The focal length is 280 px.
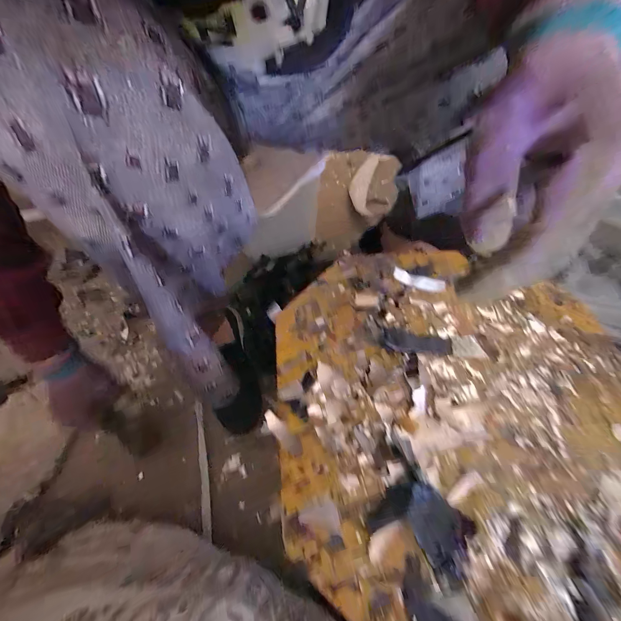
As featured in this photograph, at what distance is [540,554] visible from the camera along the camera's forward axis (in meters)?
0.206

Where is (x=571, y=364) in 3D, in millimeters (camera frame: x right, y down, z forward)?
(269, 55, 285)

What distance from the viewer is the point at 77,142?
12.6 cm

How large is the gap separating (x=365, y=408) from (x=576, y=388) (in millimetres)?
210

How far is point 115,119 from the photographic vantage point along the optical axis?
0.429 ft

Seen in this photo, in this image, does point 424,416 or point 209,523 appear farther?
point 209,523

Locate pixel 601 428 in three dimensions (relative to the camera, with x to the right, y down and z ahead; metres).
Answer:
(0.266, 0.108, 0.253)

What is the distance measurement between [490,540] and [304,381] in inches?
7.29

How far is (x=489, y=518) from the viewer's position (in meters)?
0.215

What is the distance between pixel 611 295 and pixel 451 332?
0.512 m

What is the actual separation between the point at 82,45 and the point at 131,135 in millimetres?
34

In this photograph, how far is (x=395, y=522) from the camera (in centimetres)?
21.0

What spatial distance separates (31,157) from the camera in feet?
0.434

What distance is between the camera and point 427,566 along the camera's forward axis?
7.78 inches

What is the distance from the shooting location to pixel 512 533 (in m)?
0.212

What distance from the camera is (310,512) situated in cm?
21.3

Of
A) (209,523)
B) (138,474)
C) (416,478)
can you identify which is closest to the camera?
(416,478)

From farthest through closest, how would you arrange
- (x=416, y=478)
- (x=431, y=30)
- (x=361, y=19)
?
(x=361, y=19) → (x=431, y=30) → (x=416, y=478)

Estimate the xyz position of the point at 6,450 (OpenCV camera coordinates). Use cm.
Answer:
(-50.8, 23.4, 46.2)

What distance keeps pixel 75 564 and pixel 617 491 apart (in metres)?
0.537

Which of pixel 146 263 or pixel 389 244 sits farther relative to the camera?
pixel 389 244

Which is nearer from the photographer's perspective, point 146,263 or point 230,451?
point 146,263

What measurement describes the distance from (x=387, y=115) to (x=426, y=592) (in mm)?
469
